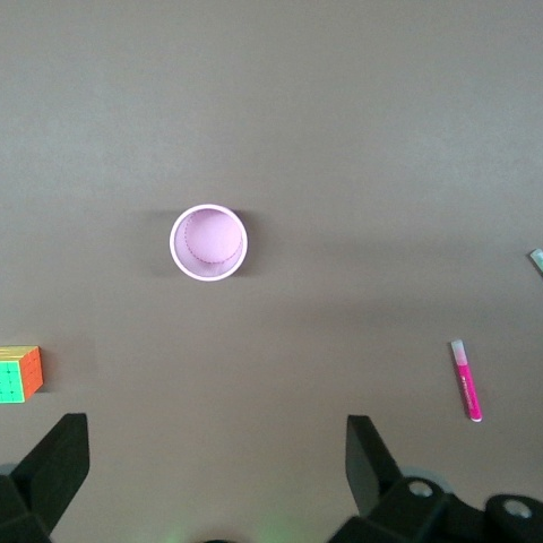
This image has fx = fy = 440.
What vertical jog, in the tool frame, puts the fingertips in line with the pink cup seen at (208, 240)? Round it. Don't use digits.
seven centimetres up

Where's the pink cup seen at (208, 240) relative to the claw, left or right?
left

